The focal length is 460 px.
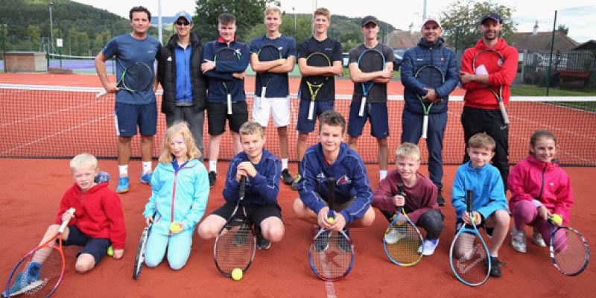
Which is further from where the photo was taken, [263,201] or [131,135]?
[131,135]

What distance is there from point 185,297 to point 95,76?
23038mm

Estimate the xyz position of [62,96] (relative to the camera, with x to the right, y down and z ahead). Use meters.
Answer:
(-6.96, -1.55, 13.50)

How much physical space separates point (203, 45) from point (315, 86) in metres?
1.31

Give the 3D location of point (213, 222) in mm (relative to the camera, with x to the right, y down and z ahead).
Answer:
(-622, 540, 3367)

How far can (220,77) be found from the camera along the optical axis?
4.87m

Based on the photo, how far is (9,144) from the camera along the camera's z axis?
6938mm

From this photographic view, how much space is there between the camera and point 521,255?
3553mm

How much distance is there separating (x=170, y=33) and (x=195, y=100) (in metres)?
28.9

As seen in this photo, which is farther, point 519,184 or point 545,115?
point 545,115

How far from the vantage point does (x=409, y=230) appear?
3582 mm

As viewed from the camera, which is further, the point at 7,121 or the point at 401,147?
the point at 7,121

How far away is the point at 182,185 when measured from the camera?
3.44 metres

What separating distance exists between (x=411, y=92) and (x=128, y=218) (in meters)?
2.94

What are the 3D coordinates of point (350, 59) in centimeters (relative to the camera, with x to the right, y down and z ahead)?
(55, -94, 480)

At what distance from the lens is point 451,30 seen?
65.8ft

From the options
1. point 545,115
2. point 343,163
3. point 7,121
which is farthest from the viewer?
point 545,115

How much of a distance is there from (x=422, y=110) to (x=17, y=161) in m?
5.08

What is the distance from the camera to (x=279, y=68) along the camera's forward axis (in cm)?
493

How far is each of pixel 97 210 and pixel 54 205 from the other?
1.52m

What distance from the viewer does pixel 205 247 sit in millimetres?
3602

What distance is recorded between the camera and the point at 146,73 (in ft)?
15.5

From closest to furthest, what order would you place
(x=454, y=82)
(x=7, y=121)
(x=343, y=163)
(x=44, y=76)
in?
1. (x=343, y=163)
2. (x=454, y=82)
3. (x=7, y=121)
4. (x=44, y=76)
